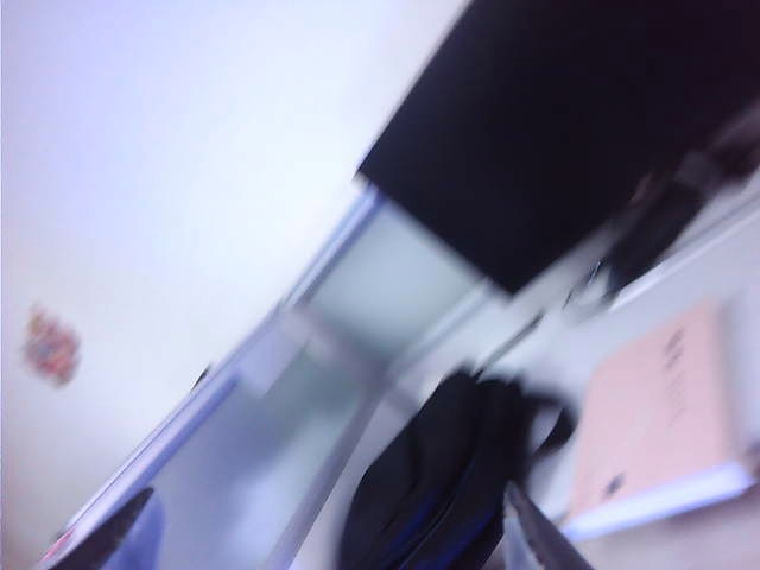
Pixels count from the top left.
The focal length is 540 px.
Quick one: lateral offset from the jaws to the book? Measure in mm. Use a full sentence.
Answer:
Compared with the fingertips, the book sits off to the side by 225mm to the right.
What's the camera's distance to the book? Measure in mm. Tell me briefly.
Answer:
The image puts the book at a depth of 442mm.
